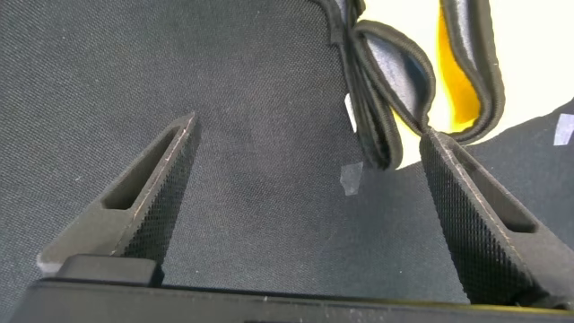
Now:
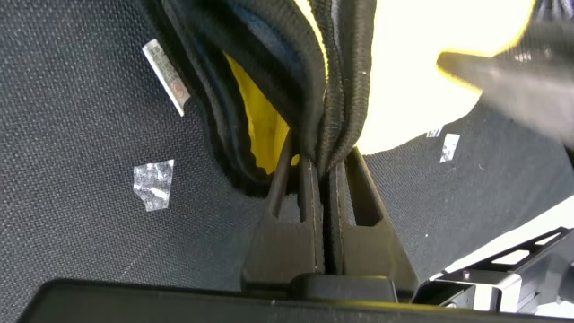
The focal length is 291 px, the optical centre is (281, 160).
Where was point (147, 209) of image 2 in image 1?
[346, 194]
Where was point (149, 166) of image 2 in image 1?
[349, 166]
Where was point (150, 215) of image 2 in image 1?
[347, 198]
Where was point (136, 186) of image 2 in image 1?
[342, 178]
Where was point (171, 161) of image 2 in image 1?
[361, 163]
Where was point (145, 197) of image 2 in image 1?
[346, 186]
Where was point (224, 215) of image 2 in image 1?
[391, 202]
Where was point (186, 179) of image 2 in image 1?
[368, 175]
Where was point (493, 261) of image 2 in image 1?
out of view
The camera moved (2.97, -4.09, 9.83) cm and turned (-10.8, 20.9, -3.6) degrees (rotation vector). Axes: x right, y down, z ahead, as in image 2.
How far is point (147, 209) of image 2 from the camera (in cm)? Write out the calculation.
In image 1: (346, 194)
Lens distortion: small
Without the rotation = (346, 194) rotated by (10.8, -20.9, 3.6) degrees = (238, 139)
Parallax in x = 238 − 147 = 91 px
Pixels from centre = 238 − 281 = -43 px
Depth = (focal length × move right − pixels from centre × move ahead) / parallax = (291 × 2.97 − (-43) × 9.83) / 91 = (864.27 − (-422.69)) / 91 = 1286.96 / 91 = 14.1 cm
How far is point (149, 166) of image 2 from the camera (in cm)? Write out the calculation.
In image 1: (349, 166)
Lens distortion: small
Without the rotation = (349, 166) rotated by (10.8, -20.9, 3.6) degrees = (243, 111)
Parallax in x = 243 − 149 = 94 px
Pixels from centre = 243 − 281 = -38 px
Depth = (focal length × move right − pixels from centre × move ahead) / parallax = (291 × 2.97 − (-38) × 9.83) / 94 = (864.27 − (-373.54)) / 94 = 1237.81 / 94 = 13.2 cm
